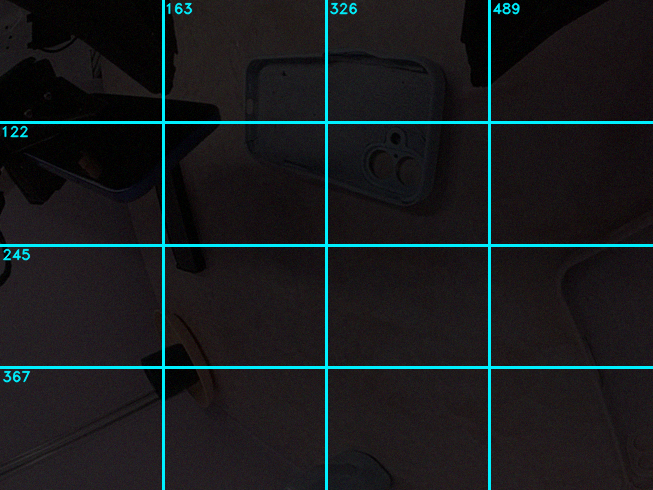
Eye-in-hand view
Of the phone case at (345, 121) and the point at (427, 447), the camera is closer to the phone case at (345, 121).
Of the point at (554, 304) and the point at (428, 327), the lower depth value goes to the point at (554, 304).
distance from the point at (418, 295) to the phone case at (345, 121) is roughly 11.0 centimeters
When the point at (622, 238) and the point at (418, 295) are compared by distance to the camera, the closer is the point at (622, 238).
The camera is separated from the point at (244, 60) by 24.8 centimeters.
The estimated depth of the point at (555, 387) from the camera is 15.4 centimeters.
